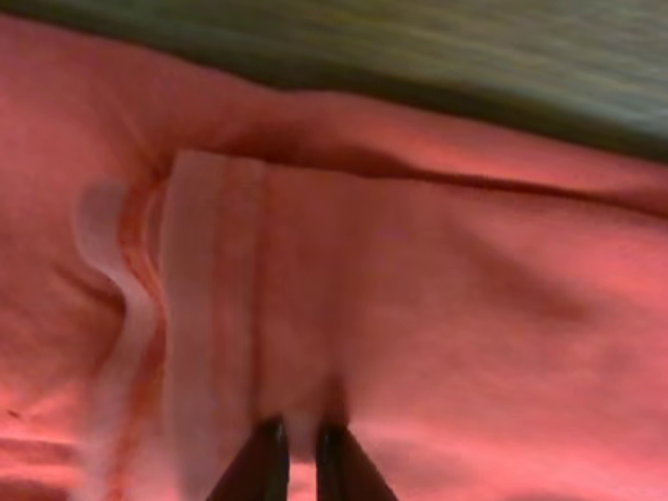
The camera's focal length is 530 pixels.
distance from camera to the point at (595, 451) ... 0.105 m
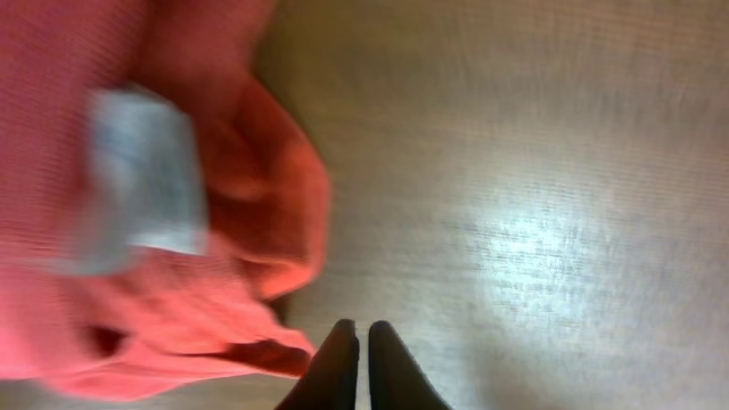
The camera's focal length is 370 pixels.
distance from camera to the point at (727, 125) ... 0.158 m
